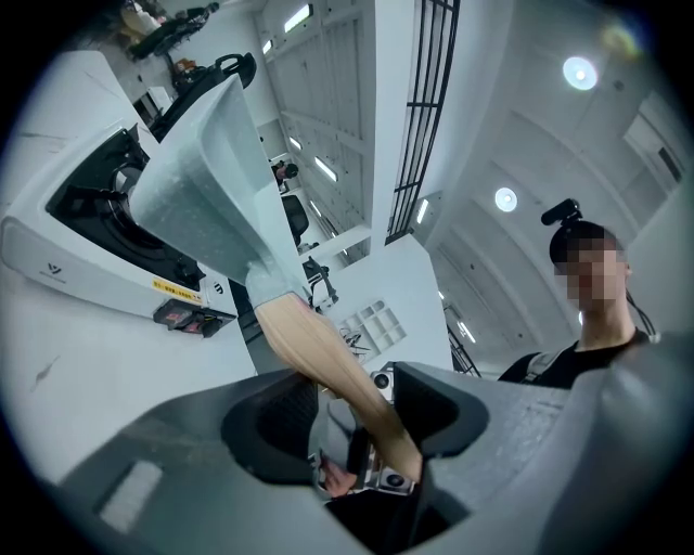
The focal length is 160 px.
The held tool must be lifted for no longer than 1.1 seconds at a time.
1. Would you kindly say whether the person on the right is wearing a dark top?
Yes, they are.
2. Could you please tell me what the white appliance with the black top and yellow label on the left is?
It is a stove.
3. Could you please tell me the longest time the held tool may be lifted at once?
1.1 seconds
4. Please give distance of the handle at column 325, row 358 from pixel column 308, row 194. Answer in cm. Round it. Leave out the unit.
560
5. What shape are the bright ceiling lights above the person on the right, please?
Those ceiling lights are round.
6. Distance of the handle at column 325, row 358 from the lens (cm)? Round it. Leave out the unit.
7
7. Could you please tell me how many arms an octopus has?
An octopus has eight arms.
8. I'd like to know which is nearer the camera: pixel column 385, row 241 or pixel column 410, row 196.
pixel column 410, row 196
